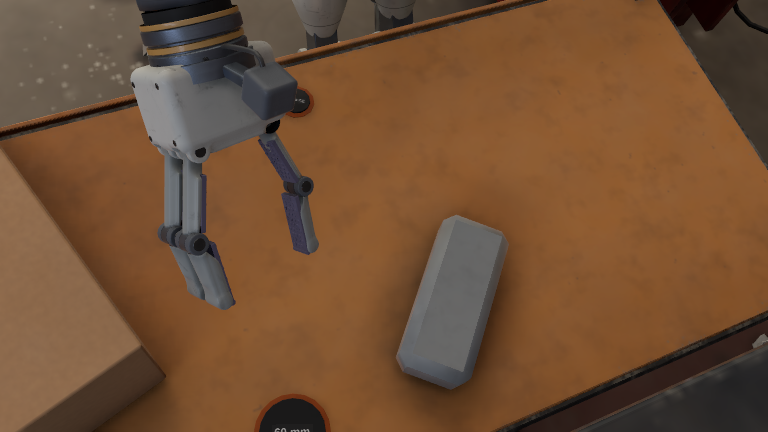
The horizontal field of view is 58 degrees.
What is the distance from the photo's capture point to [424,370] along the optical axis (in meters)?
0.548

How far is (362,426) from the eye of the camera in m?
0.556

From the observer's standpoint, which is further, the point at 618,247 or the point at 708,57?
the point at 708,57

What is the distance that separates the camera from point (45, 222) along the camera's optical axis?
1.556 ft

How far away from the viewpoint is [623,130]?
2.310 ft

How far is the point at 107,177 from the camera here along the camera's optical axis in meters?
0.610

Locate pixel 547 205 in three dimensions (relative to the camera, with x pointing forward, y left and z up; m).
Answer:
(0.658, -0.154, 0.010)

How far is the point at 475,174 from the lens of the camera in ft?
2.169

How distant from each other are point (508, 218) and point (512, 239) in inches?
0.82

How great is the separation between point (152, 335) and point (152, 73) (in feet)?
0.767

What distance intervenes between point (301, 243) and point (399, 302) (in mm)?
117

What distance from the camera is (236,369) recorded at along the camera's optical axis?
56.0cm

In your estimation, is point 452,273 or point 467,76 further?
point 467,76

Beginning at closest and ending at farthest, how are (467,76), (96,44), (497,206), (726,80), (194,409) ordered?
(194,409) → (497,206) → (467,76) → (96,44) → (726,80)

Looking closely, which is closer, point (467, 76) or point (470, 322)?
point (470, 322)

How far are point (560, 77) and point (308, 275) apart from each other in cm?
33.6

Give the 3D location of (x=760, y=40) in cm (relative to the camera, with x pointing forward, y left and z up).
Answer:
(213.2, -114.9, 53.5)

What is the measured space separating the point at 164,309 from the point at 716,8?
5.353ft

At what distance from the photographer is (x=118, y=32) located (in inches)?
72.28

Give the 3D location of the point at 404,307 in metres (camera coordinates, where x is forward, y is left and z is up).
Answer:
(0.600, -0.018, -0.079)

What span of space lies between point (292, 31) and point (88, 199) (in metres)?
1.401

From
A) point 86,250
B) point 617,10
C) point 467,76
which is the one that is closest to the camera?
point 86,250

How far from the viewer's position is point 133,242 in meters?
0.590
